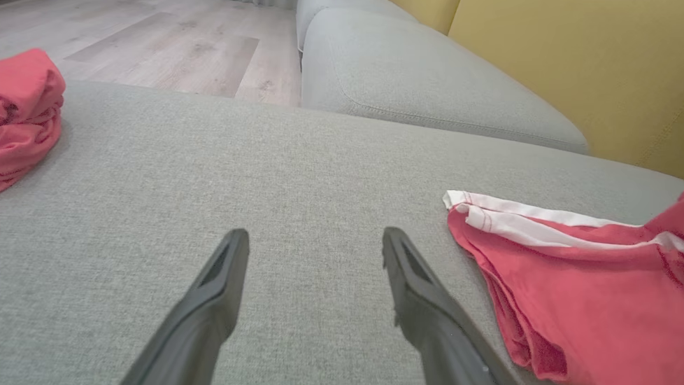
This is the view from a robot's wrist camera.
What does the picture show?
A two-fingered gripper reaches over a grey upholstered surface with pinkish-red fabric lying at the left and right.
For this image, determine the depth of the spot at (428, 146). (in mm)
398 mm
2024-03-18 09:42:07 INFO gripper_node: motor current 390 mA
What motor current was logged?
390 mA
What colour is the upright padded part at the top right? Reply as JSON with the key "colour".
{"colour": "yellow"}
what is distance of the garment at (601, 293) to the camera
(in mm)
230 mm
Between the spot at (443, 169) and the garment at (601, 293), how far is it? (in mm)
165 mm
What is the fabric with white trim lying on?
The grey upholstered surface
